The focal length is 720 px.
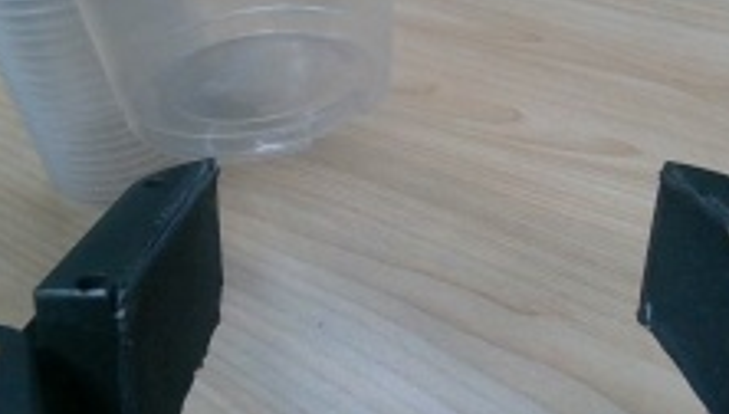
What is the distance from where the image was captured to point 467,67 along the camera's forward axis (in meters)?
0.335

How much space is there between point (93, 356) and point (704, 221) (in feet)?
0.237

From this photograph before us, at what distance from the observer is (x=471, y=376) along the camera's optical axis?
8.47 inches

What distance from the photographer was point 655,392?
0.678 feet

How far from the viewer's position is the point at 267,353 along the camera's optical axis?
0.741 ft

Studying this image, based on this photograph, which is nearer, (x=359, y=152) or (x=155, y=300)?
(x=155, y=300)

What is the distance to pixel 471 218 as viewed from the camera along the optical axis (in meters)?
0.263

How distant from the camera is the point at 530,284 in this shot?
0.784 ft

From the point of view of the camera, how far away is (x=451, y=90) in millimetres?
322

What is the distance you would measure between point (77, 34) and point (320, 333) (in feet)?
0.412

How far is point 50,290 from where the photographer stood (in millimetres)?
70

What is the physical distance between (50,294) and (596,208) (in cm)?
22.5

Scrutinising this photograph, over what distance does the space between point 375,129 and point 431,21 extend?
0.096 metres

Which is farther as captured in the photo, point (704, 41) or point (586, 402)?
point (704, 41)

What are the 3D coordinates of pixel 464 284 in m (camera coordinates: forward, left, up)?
(0.241, -0.034, -0.026)

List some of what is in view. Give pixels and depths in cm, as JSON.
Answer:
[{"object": "wooden table", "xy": [589, 146], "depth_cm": 28.8}]

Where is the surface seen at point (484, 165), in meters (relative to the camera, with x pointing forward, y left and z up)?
(0.283, -0.048, 0.017)

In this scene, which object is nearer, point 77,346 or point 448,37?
point 77,346
